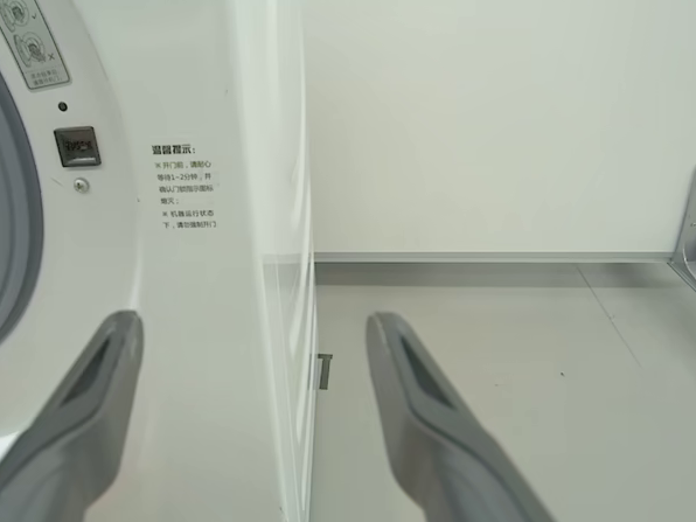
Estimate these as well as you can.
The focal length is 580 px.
in the picture how much farther away pixel 592,363 is than pixel 210,480
Give it in inches. Tell me briefly.
=> The difference in camera distance, pixel 592,363 minus pixel 210,480, is 18.8 inches.
How far off is pixel 605,70 from pixel 103,202? Give it in inches. Tell me briefly.
=> A string stretched from pixel 103,202 to pixel 605,70 would measure 29.5 inches.
Give me the depth of pixel 605,70. Give it in inches. Tell me briefly.
=> From where the picture was taken, pixel 605,70 is about 33.3 inches away.
Which of the two, pixel 103,202 or pixel 453,283, is further from the camera? Tell me briefly.
=> Depth comparison of pixel 103,202 and pixel 453,283: the farther is pixel 453,283.
Give me the depth of pixel 593,436. Give it in inches. Tell me briefly.
=> Along the camera's viewing axis, pixel 593,436 is 28.2 inches out.
Distance between pixel 591,520 and pixel 210,480 please
Give it in inches. Tell me briefly.
=> Going straight from pixel 591,520 to pixel 210,480 covers 16.8 inches.
